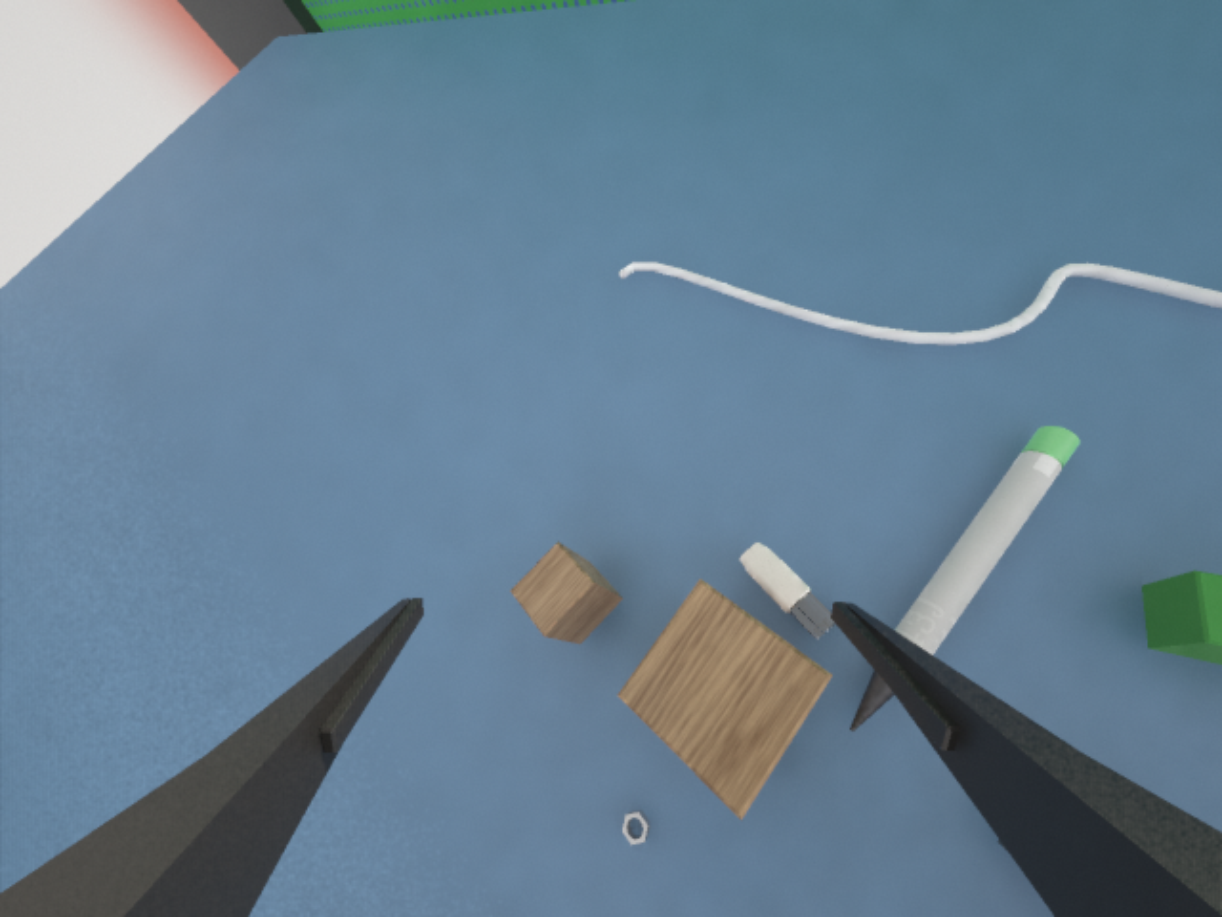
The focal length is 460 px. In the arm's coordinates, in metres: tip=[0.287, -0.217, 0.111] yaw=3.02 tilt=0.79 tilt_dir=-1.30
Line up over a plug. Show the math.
Plug: at (787, 589)
Spot straight below the gripper: (679, 632)
Gap right in the picture ≈ 0.040 m
Gap up in the picture ≈ 0.019 m
Picture right, in the arm's axes = (cos(yaw), sin(yaw)) = (cos(3.02), sin(3.02)) = (-0.993, 0.121)
Picture up, in the arm's axes = (-sin(yaw), cos(yaw)) = (-0.121, -0.993)
Move = gap right × picture right + gap up × picture up = 0.040 × (-0.993, 0.121) + 0.019 × (-0.121, -0.993) = (-0.042, -0.014) m
New position = tip + move = (0.287, -0.217) + (-0.042, -0.014) = (0.245, -0.231) m
Distance to move = √((-0.042)² + (-0.014)²) = 0.044 m
Already lined up (within 0.02 m)? 0.044 ≥ 0.02, so no
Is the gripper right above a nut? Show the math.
Nut: at (629, 831)
Spot straight below the gripper: (679, 632)
Gap right in the picture ≈ -0.036 m
Gap up in the picture ≈ -0.070 m
Picture right, in the arm's axes = (cos(yaw), sin(yaw)) = (cos(3.02), sin(3.02)) = (-0.993, 0.121)
Picture up, in the arm's axes = (-sin(yaw), cos(yaw)) = (-0.121, -0.993)
Move = gap right × picture right + gap up × picture up = -0.036 × (-0.993, 0.121) + (-0.070) × (-0.121, -0.993) = (0.044, 0.065) m
New position = tip + move = (0.287, -0.217) + (0.044, 0.065) = (0.331, -0.152) m
Distance to move = √(0.044² + 0.065²) = 0.078 m
Lined up (within 0.02 m)? 0.078 ≥ 0.02, so no
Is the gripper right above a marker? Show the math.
Marker: at (978, 551)
Spot straight below the gripper: (679, 632)
Gap right in the picture ≈ 0.111 m
Gap up in the picture ≈ 0.029 m
Picture right, in the arm's axes = (cos(yaw), sin(yaw)) = (cos(3.02), sin(3.02)) = (-0.993, 0.121)
Picture up, in the arm's axes = (-sin(yaw), cos(yaw)) = (-0.121, -0.993)
Move = gap right × picture right + gap up × picture up = 0.111 × (-0.993, 0.121) + 0.029 × (-0.121, -0.993) = (-0.114, -0.015) m
New position = tip + move = (0.287, -0.217) + (-0.114, -0.015) = (0.173, -0.232) m
Distance to move = √((-0.114)² + (-0.015)²) = 0.115 m
Lined up (within 0.02 m)? 0.115 ≥ 0.02, so no
